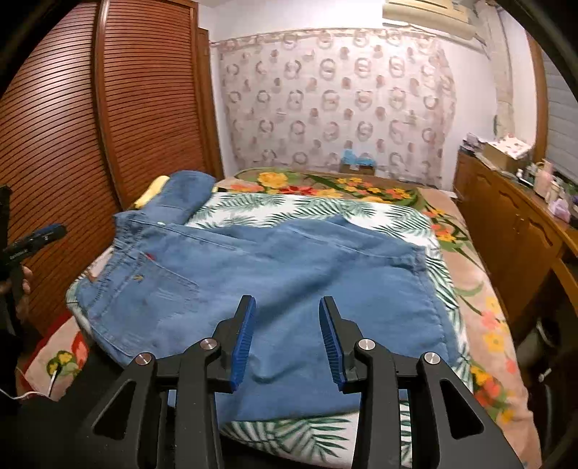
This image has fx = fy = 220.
[request] If I'm looking through this camera, how far away is the surface at x=422, y=119 (meters)? Tell me briefly.
[reply] I'd estimate 1.4 metres.
[request] Say whether the surface at x=209, y=196 is located less than 0.49 metres from the camera that shot this.
[reply] No
[request] Guess how far the surface at x=234, y=139 is from the lens. [meters] Tell me briefly.
[reply] It's about 2.2 metres away.
[request] how far away is the surface at x=206, y=145 from the camera in this shot
[meters] Tell me briefly.
[reply] 1.3 metres or so.
[request] which is nearer, the surface at x=259, y=206 or the surface at x=320, y=126
Tell me briefly.
[reply] The closer one is the surface at x=259, y=206.
[request] Is the surface at x=351, y=59 less than 0.6 metres from the camera?
[reply] No
[request] Judging from the image, how far is the surface at x=234, y=139 from the surface at x=320, y=126 (meters)? Tell me briefly.
[reply] 0.9 metres or so.
